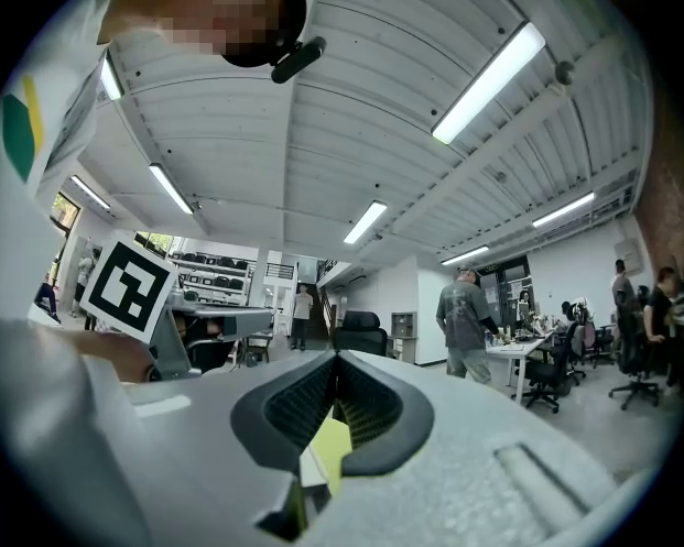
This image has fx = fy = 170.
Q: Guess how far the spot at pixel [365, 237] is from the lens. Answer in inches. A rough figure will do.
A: Close to 136 in.
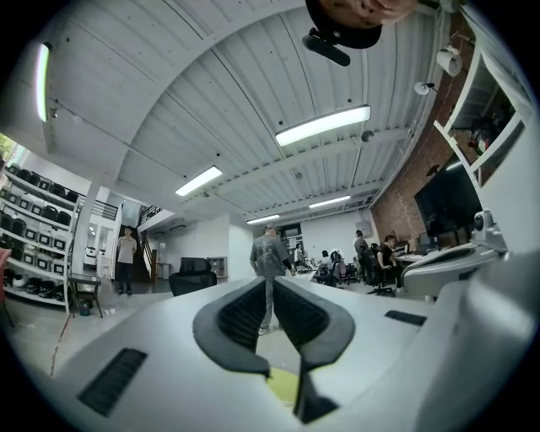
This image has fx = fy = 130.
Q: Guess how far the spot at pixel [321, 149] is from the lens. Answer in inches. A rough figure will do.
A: Close to 75 in.
